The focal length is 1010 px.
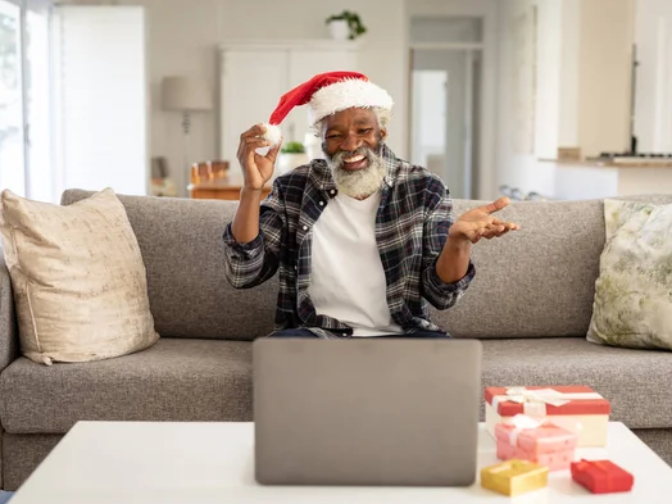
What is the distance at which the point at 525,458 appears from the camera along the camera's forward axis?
1540mm

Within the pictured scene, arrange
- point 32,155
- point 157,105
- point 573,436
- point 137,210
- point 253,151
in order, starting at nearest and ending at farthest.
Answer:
point 573,436 < point 253,151 < point 137,210 < point 32,155 < point 157,105

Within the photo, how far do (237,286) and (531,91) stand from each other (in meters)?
6.81

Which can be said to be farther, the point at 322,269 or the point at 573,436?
the point at 322,269

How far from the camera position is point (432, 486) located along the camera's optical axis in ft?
4.76

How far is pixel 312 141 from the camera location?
5469 mm

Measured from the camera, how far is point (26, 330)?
8.04 feet

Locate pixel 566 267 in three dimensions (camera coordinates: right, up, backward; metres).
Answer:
(0.66, -0.04, -2.87)

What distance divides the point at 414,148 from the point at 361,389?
1058cm

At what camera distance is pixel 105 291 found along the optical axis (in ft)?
8.31

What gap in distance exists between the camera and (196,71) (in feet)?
33.3

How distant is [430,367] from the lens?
142cm

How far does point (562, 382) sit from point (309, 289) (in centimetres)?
65

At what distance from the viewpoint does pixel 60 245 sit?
247 centimetres

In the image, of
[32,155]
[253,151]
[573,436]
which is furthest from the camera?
[32,155]

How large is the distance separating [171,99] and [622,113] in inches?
168

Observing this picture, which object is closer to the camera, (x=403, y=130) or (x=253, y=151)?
(x=253, y=151)

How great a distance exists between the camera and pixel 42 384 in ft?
7.72

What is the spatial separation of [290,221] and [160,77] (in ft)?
26.1

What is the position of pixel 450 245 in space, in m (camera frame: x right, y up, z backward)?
(0.25, 0.01, -2.18)

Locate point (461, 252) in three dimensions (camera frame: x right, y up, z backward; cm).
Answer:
(27, 0, -218)

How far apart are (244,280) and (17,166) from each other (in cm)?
521

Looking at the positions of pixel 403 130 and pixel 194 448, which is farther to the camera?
pixel 403 130
